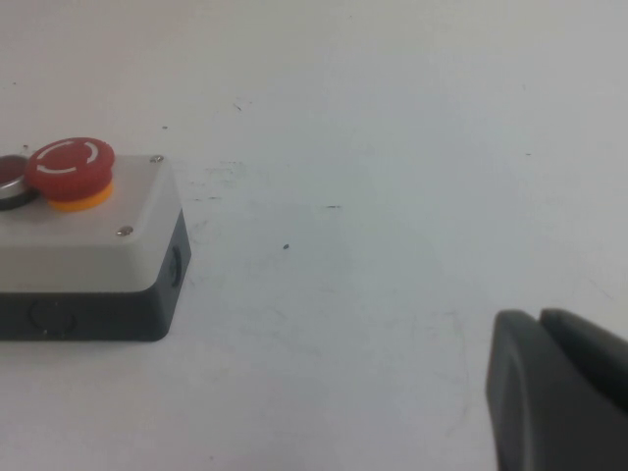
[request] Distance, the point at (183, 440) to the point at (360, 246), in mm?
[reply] 148
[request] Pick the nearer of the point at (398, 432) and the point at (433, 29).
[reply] point at (398, 432)
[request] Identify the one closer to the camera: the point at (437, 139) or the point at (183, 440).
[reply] point at (183, 440)
